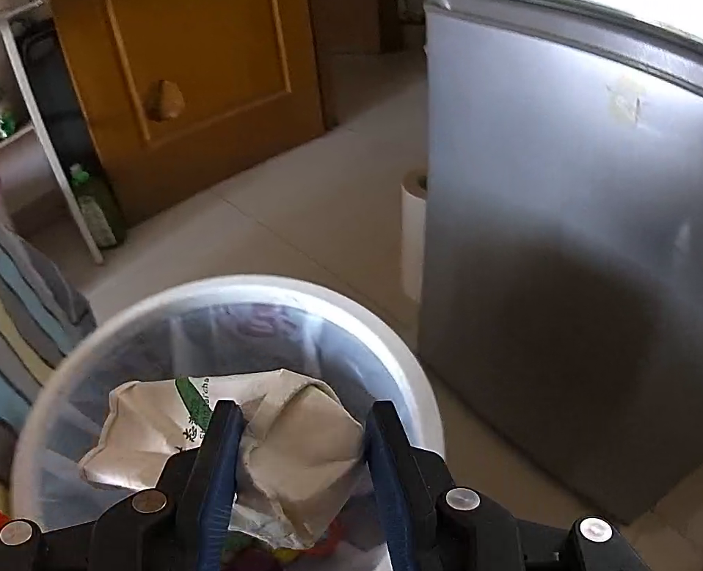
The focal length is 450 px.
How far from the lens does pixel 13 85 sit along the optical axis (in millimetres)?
980

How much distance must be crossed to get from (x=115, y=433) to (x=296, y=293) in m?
0.174

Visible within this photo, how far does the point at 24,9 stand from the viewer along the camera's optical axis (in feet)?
2.101

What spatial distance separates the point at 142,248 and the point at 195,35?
0.631 m

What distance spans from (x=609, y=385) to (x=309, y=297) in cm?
38.5

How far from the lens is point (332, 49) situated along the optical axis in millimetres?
2545

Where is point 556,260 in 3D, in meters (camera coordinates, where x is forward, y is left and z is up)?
(0.449, -0.220, 0.028)

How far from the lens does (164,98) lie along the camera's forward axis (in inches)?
44.14

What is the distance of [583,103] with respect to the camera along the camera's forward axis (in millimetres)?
338

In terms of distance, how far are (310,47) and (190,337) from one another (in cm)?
134.2

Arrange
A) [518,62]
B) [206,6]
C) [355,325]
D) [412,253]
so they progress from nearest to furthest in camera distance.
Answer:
[355,325], [518,62], [412,253], [206,6]

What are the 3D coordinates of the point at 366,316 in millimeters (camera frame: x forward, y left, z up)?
(270, -9, -19)

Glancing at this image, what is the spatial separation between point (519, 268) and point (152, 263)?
939mm

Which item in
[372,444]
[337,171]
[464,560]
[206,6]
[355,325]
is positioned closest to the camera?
[464,560]

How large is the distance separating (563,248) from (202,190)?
1.180 m

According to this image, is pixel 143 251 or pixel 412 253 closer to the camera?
pixel 412 253

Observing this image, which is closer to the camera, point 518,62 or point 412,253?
point 518,62

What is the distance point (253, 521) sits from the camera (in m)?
0.104

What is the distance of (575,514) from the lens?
0.579 meters

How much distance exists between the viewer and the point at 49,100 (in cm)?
96.8

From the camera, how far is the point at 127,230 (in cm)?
122.5

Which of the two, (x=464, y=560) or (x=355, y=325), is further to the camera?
(x=355, y=325)

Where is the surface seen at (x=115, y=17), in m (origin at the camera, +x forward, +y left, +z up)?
(0.901, 0.583, 0.705)
